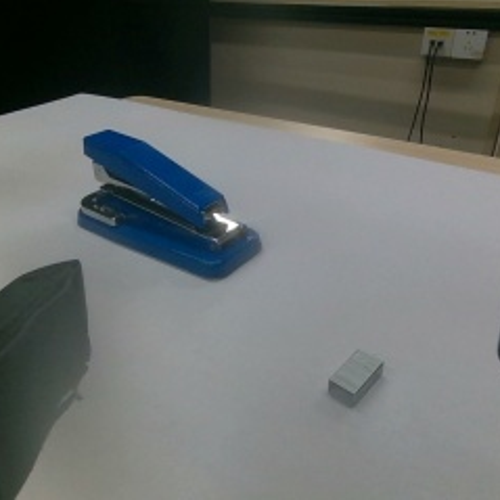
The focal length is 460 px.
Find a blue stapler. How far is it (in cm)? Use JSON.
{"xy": [155, 210], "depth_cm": 28.7}
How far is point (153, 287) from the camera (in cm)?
25.7
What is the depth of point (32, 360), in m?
0.070
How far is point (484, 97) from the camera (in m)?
1.343
